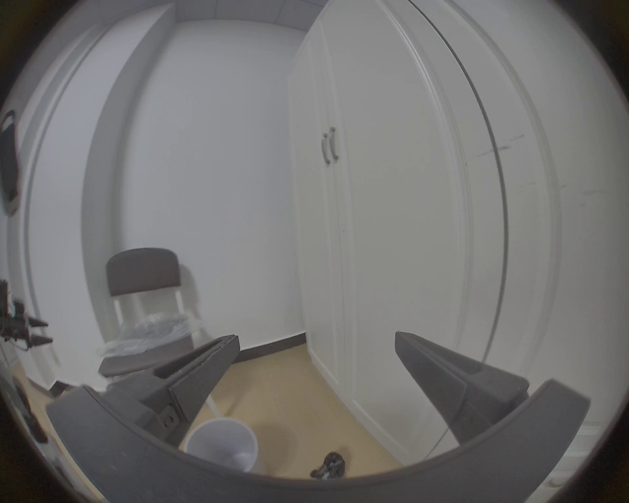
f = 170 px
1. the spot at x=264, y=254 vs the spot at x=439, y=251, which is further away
The spot at x=264, y=254
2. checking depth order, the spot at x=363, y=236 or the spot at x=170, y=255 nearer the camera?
The spot at x=363, y=236
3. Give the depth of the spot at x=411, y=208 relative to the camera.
27.5 cm
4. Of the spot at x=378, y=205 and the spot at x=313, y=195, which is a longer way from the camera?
The spot at x=313, y=195
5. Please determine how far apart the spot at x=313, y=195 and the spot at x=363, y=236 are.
30.4 cm
